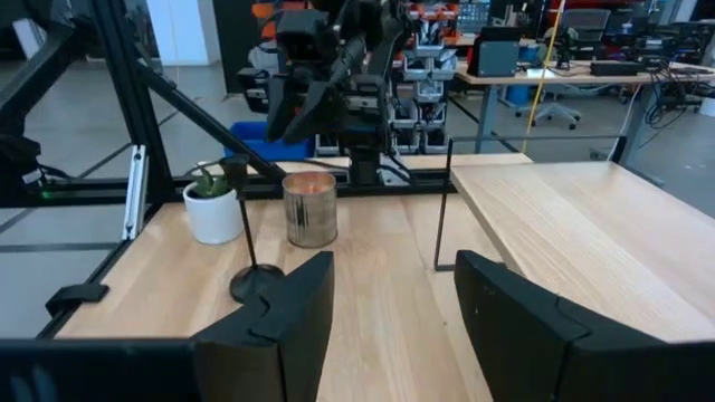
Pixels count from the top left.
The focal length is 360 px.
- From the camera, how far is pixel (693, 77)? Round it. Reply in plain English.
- The z-distance from the camera to pixel (693, 77) is 213 cm.
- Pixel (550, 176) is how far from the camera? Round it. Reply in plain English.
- The estimated depth of pixel (550, 176) from the camera is 39 cm.
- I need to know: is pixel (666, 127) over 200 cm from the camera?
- yes
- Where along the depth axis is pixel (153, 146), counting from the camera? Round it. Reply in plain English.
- From the viewpoint of this photo, pixel (153, 146) is 59 cm away.
